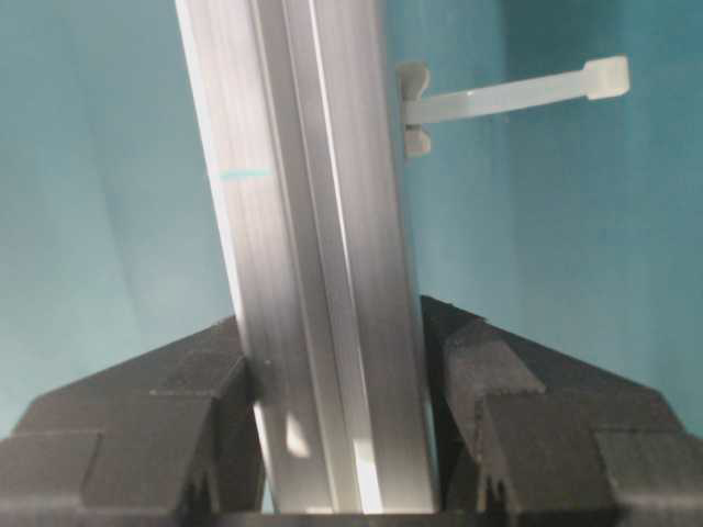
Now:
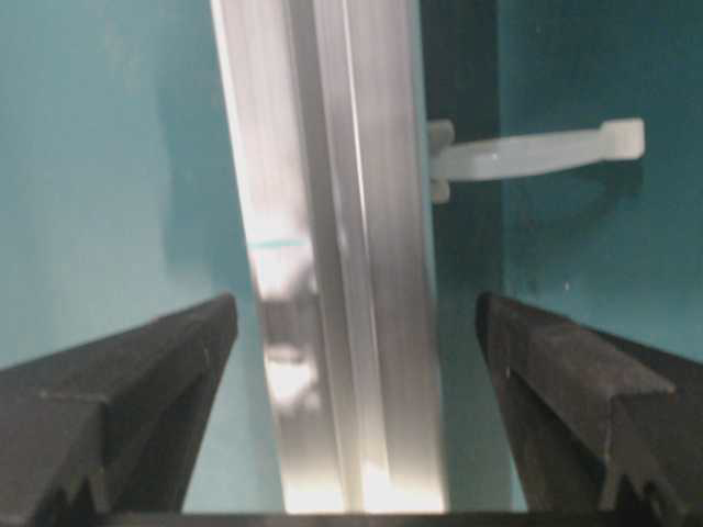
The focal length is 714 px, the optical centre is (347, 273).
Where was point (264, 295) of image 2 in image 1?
moved
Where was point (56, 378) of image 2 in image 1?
on the gripper
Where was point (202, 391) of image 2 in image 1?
on the gripper
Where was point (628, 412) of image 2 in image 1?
on the gripper
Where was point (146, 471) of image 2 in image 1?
on the gripper
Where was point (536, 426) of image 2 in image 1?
on the gripper
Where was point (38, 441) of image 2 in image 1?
on the gripper
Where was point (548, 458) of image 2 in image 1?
on the gripper
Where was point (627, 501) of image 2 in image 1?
on the gripper
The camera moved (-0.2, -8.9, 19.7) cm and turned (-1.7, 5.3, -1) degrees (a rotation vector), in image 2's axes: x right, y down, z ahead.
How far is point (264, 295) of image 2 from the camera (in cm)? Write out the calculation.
In image 1: it moved, so can't triangulate
Depth by eye ~ 12.2 cm
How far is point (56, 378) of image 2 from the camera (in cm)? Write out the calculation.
In image 1: it moves with the camera, so can't triangulate
Depth by eye ~ 9.8 cm
